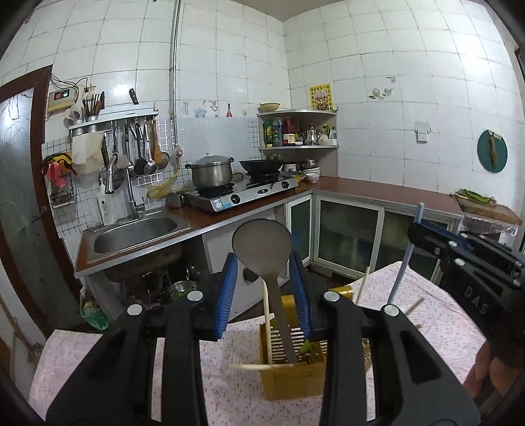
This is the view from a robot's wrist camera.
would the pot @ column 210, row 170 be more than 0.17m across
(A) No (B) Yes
B
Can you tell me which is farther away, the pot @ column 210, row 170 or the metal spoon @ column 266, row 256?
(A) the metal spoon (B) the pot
B
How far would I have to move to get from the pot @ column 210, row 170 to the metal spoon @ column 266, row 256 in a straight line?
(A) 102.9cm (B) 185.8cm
A
